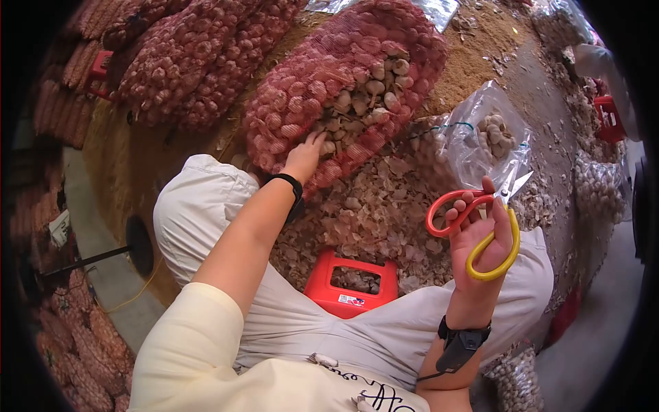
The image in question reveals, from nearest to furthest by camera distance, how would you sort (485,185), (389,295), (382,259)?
(485,185)
(389,295)
(382,259)

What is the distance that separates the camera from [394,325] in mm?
329

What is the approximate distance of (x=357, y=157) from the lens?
1.857 feet

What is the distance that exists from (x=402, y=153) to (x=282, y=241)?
0.540m

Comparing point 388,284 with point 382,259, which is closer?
point 388,284

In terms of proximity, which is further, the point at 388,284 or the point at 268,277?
the point at 388,284

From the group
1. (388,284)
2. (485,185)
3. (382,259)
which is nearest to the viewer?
(485,185)

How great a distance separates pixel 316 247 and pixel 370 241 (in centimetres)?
19.6

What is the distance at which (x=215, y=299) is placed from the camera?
0.587 feet

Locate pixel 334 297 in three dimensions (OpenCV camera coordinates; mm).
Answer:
(15, 204, 467)

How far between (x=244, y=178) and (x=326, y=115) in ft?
0.959

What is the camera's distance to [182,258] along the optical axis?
1.021ft

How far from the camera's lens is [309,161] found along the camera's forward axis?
47.3cm

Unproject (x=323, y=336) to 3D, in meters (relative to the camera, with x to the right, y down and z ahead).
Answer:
(-0.008, 0.222, 0.325)

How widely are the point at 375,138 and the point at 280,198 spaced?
1.065ft

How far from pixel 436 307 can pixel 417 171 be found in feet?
1.559

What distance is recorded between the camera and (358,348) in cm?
30.2

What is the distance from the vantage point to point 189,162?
456mm

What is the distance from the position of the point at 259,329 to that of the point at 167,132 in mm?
898

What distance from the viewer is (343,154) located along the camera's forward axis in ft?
1.963

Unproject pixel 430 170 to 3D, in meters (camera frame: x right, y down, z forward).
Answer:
(0.303, -0.116, 0.565)

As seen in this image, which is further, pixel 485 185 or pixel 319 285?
pixel 319 285

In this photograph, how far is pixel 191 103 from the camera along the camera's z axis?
1.963 ft
